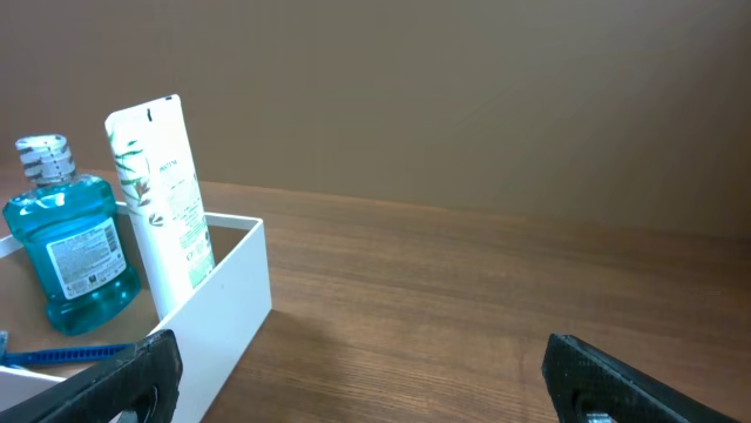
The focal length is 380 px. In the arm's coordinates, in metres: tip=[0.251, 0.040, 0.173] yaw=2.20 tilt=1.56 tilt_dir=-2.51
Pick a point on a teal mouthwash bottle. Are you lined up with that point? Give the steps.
Teal mouthwash bottle: pixel (59, 215)
Going straight down, the gripper lands: below the image
Gap right in the image ≈ -0.251 m
Gap up in the image ≈ 0.201 m
Image right, in the arm's axes = (cos(yaw), sin(yaw)) = (cos(2.20), sin(2.20)) = (-0.589, 0.808)
Image up, in the arm's axes = (-sin(yaw), cos(yaw)) = (-0.808, -0.589)
Move = gap right × image right + gap up × image up = -0.251 × (-0.589, 0.808) + 0.201 × (-0.808, -0.589) = (-0.015, -0.321) m
Target = tip + move = (0.251, 0.040) + (-0.015, -0.321) = (0.236, -0.281) m
Length of the move = √((-0.015)² + (-0.321)²) = 0.321 m
Lined up (within 0.02 m)? 0.321 ≥ 0.02, so no
